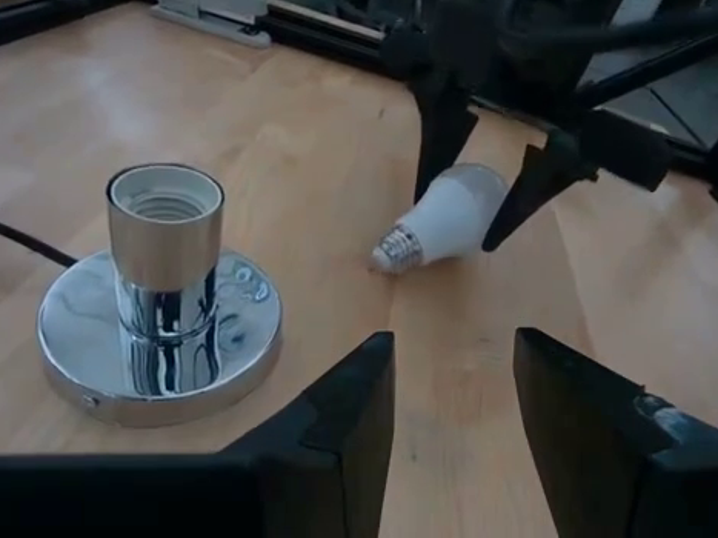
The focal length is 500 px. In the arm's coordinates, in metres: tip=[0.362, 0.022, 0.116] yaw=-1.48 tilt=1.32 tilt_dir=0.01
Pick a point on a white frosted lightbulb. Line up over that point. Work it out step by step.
White frosted lightbulb: at (438, 212)
Where the gripper would land: below the image
Error right in the image ≈ 0.025 m
Error up in the image ≈ 0.180 m
Image right, in the arm's axes = (cos(yaw), sin(yaw)) = (cos(-1.48), sin(-1.48)) = (0.091, -0.996)
Image up, in the arm's axes = (-sin(yaw), cos(yaw)) = (0.996, 0.091)
Move = error right × image right + error up × image up = 0.025 × (0.091, -0.996) + 0.180 × (0.996, 0.091) = (0.182, -0.009) m
Target = tip + move = (0.362, 0.022) + (0.182, -0.009) = (0.544, 0.013) m
Distance to move = √(0.182² + (-0.009)²) = 0.182 m
Lined up before moving (within 0.02 m)? 0.182 ≥ 0.02, so no
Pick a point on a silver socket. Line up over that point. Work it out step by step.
Silver socket: at (162, 277)
Where the gripper would land: below the image
Error right in the image ≈ -0.089 m
Error up in the image ≈ 0.071 m
Image right, in the arm's axes = (cos(yaw), sin(yaw)) = (cos(-1.48), sin(-1.48)) = (0.091, -0.996)
Image up, in the arm's axes = (-sin(yaw), cos(yaw)) = (0.996, 0.091)
Move = error right × image right + error up × image up = -0.089 × (0.091, -0.996) + 0.071 × (0.996, 0.091) = (0.063, 0.095) m
Target = tip + move = (0.362, 0.022) + (0.063, 0.095) = (0.425, 0.117) m
Distance to move = √(0.063² + 0.095²) = 0.114 m
Lined up before moving (within 0.02 m)? 0.114 ≥ 0.02, so no
